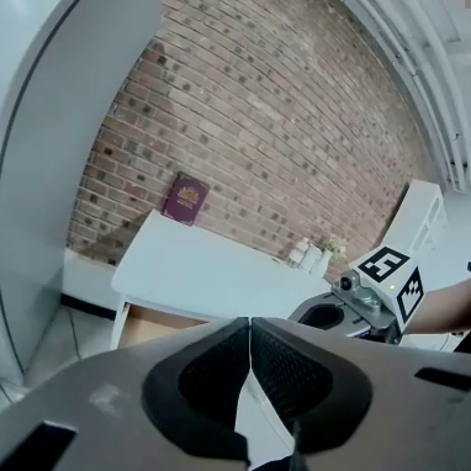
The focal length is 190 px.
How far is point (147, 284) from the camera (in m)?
0.38
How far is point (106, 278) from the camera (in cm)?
83.4
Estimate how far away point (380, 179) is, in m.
1.29
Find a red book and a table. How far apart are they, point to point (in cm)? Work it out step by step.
Red book: pixel (183, 199), depth ~ 82.8 cm
Table: pixel (206, 270), depth ~ 59.9 cm
Gap across the image ~ 31.8 cm
Depth gap = 82.8 - 59.9 = 22.9 cm
Straight-line distance = sqrt(gap across the image**2 + depth gap**2) = sqrt(31.8**2 + 22.9**2) = 39.2 cm
